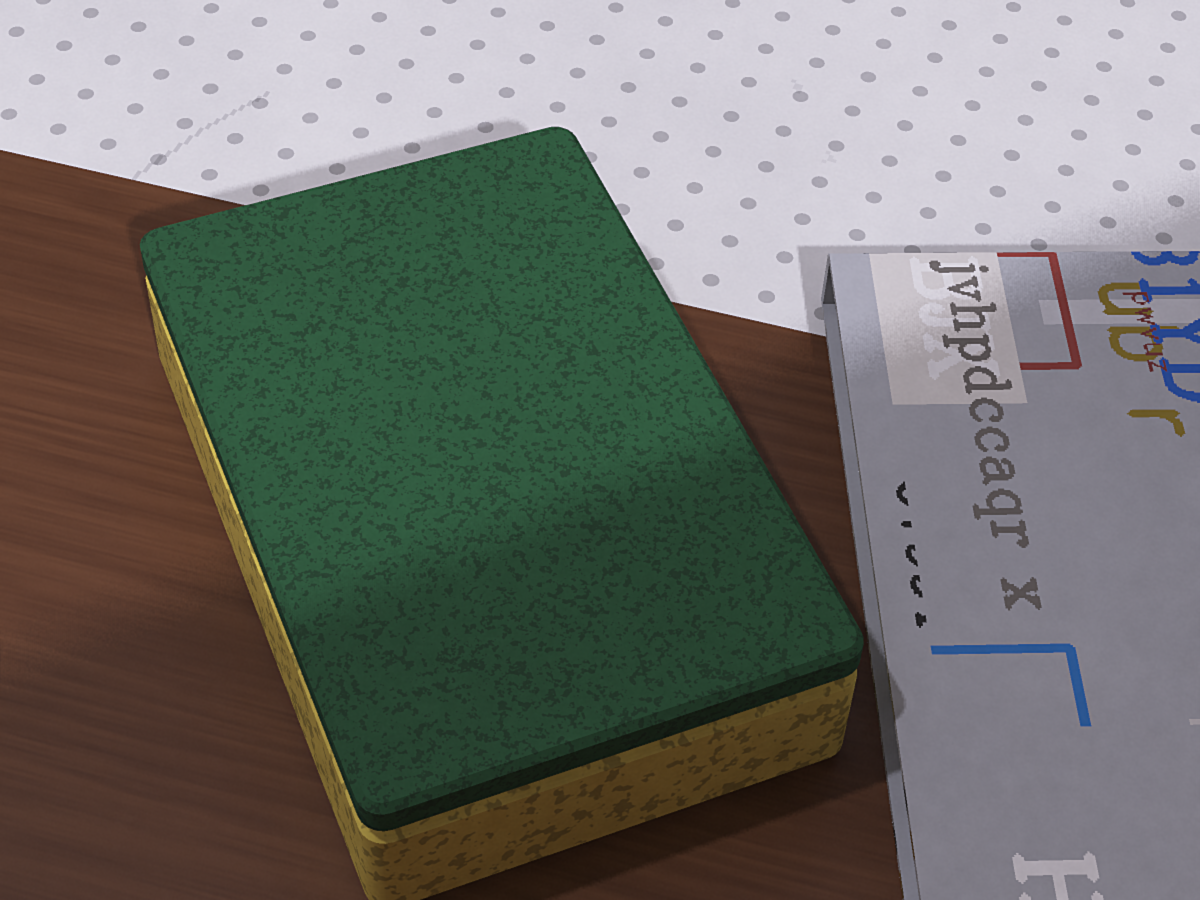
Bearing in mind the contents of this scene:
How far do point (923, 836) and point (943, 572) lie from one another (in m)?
0.042

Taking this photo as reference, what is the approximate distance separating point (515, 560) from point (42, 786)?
70 millimetres

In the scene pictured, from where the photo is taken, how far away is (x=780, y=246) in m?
0.372

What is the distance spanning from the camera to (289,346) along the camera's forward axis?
31.9 centimetres

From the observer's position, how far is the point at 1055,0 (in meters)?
0.413

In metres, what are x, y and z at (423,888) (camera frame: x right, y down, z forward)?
(-0.022, 0.056, 0.292)

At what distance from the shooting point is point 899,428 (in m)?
0.333

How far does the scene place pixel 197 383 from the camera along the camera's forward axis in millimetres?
315

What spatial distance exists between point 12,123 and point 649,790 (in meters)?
0.169

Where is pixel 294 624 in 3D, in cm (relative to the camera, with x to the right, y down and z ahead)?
(-3.9, 2.2, 29.0)

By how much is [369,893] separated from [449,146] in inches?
5.58

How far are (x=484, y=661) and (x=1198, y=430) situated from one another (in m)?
0.116

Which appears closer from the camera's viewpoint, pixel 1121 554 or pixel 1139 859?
pixel 1139 859

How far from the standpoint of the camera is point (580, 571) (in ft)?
0.973

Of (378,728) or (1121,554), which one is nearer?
(378,728)

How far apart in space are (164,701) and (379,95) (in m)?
0.125

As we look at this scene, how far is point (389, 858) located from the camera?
0.928ft

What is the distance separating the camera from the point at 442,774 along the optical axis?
277 mm

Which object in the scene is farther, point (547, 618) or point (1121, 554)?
point (1121, 554)

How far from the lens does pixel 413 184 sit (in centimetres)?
34.0

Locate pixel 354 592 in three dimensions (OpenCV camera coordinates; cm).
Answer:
(-3.1, 1.8, 29.3)
